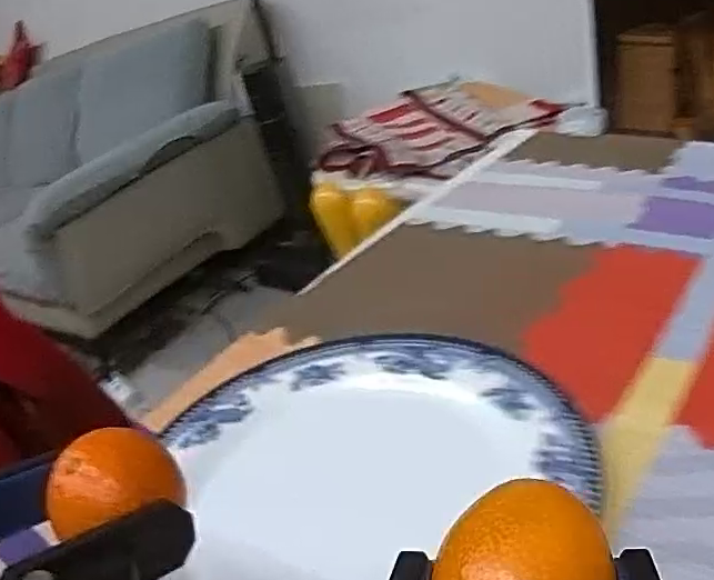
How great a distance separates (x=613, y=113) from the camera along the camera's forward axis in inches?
52.31

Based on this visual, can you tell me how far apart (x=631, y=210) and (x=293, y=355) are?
28.6 centimetres

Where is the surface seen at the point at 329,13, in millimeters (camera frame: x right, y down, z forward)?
(-118, -831, 1963)

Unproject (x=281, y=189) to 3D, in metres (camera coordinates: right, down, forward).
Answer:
(-0.244, -0.316, 2.148)

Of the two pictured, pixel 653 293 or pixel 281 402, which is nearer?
pixel 281 402

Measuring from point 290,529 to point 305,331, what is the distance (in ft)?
0.54

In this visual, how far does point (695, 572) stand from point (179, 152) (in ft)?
6.38

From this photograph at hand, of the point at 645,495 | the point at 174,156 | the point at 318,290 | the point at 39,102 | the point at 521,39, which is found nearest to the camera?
the point at 645,495

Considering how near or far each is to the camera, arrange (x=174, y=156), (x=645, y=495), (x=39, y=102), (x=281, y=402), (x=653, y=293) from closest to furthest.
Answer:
1. (x=645, y=495)
2. (x=281, y=402)
3. (x=653, y=293)
4. (x=174, y=156)
5. (x=39, y=102)

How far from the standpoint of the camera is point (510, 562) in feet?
0.32

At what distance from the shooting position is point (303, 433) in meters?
0.33

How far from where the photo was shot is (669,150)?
1.989 feet

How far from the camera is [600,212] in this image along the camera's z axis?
0.50 m

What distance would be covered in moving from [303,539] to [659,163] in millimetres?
476

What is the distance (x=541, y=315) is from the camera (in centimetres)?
38.9

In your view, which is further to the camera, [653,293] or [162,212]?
[162,212]

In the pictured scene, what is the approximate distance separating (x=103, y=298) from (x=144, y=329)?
0.987ft

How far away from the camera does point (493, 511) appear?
0.351ft

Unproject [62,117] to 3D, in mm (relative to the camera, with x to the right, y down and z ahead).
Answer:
(-1266, -743, 2653)

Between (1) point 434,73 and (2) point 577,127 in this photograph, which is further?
(1) point 434,73

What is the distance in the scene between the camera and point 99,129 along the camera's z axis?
96.56 inches

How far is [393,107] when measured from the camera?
1.67 metres

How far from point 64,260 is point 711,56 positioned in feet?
5.30
